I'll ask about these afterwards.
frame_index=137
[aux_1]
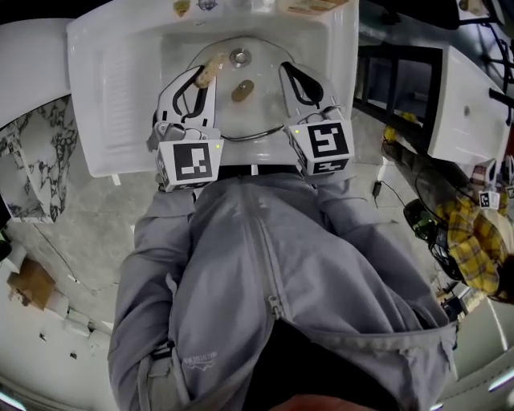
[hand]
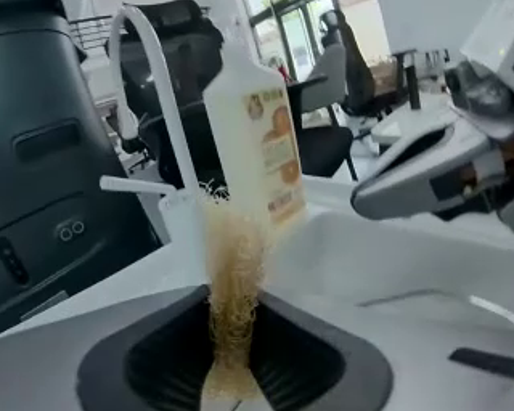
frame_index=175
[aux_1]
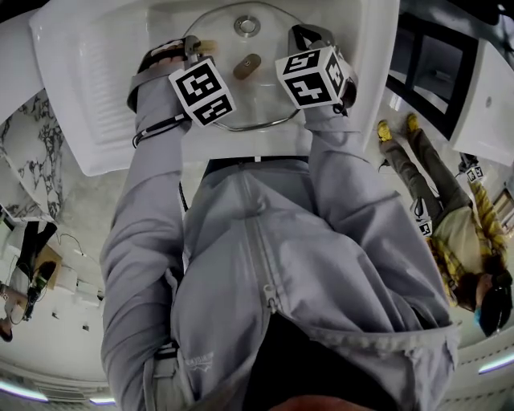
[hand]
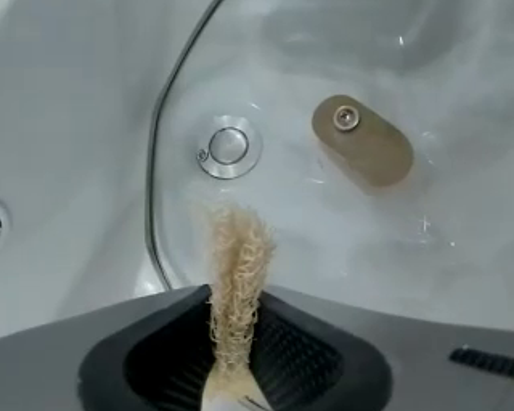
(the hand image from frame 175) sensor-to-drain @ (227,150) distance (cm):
20.4
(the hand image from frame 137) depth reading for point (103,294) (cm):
26.7
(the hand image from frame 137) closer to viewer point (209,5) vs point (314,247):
point (314,247)
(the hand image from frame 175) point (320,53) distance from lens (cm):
18.9
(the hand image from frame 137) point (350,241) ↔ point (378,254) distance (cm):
4.4
